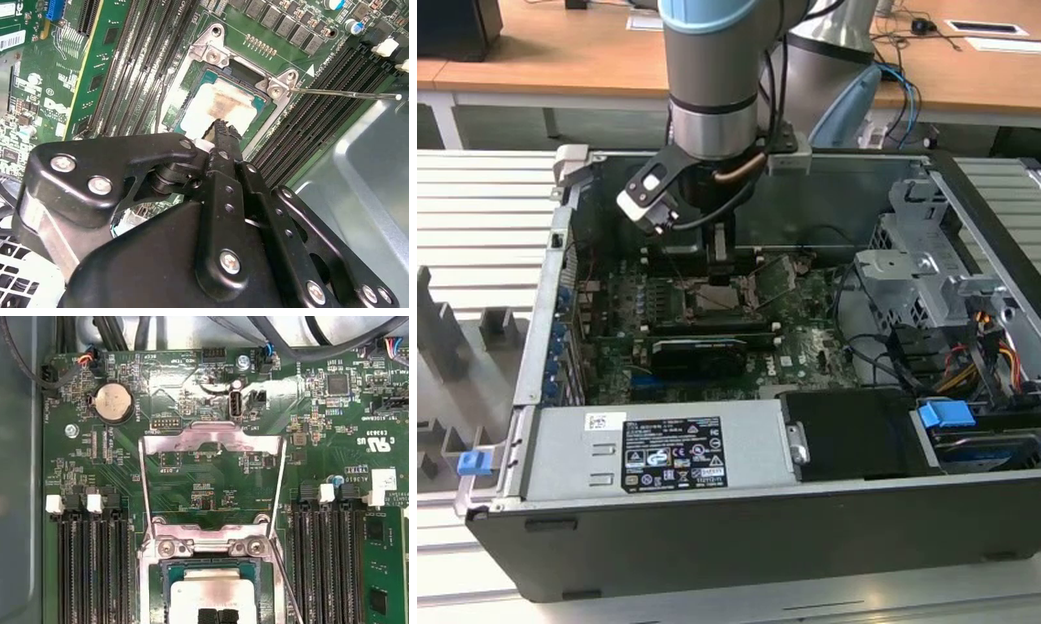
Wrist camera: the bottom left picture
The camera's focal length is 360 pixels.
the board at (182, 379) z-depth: 20 cm.
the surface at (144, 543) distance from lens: 19 cm.
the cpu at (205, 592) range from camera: 18 cm.
